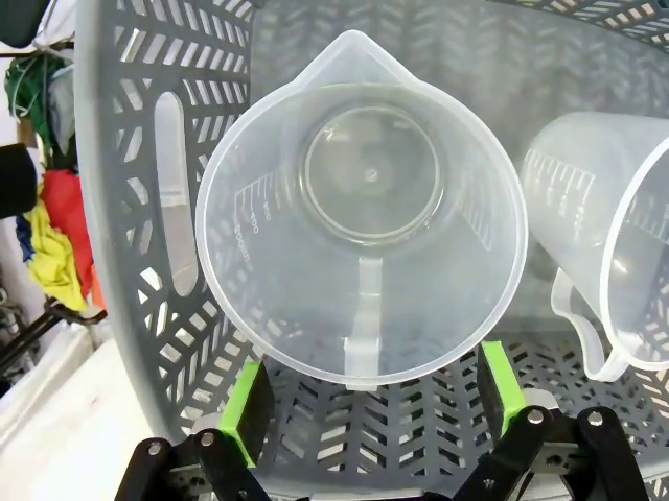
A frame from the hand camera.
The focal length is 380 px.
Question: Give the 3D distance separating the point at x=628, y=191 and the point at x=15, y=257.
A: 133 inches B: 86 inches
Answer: B: 86 inches

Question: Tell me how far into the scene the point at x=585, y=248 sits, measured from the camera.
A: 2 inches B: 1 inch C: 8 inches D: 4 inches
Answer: D: 4 inches

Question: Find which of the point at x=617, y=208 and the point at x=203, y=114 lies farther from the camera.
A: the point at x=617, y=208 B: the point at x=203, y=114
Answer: B: the point at x=203, y=114

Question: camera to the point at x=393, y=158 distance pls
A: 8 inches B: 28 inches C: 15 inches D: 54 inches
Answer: A: 8 inches

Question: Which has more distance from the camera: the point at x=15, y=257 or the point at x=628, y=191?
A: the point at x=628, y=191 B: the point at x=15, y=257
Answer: B: the point at x=15, y=257

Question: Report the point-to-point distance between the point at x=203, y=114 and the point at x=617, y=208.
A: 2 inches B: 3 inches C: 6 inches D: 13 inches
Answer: C: 6 inches

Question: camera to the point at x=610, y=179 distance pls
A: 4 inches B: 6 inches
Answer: A: 4 inches

